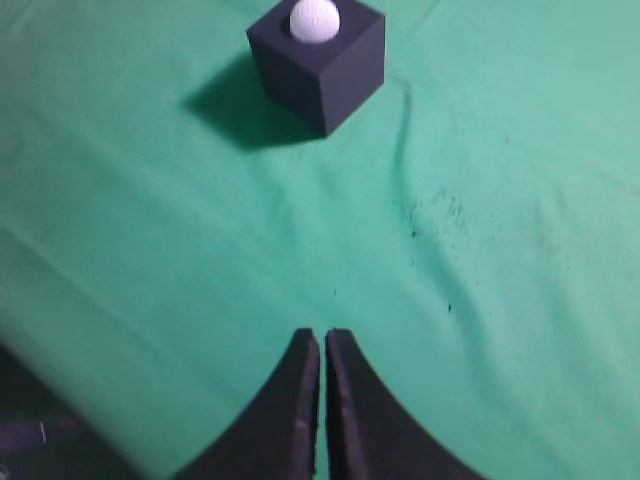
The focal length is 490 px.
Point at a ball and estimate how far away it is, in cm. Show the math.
Location: (315, 20)
Opposite edges: (289, 22), (339, 22)
Span in pixels = 339 - 289 = 50 px
Real span ≈ 3.9 cm
Distance = focal length * real span / span in pixels = 490 * 3.9 / 50 = 38.2 cm
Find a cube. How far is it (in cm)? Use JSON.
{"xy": [330, 70], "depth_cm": 38.0}
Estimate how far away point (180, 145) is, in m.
0.45
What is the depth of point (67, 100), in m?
0.49
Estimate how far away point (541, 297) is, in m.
0.36
